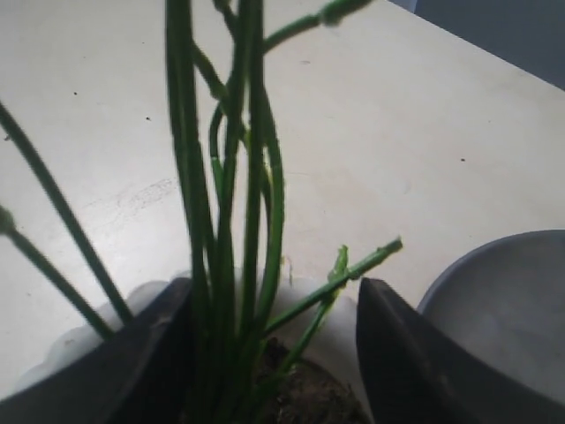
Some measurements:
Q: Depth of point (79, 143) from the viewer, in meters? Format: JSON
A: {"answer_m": 0.330}
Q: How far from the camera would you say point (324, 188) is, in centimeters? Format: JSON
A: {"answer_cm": 30.4}
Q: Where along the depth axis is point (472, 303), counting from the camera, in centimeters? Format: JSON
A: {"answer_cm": 23.2}
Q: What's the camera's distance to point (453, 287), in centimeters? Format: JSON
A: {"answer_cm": 23.3}
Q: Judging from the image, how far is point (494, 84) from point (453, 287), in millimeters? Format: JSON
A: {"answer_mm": 270}
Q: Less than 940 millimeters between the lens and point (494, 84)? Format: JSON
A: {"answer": true}
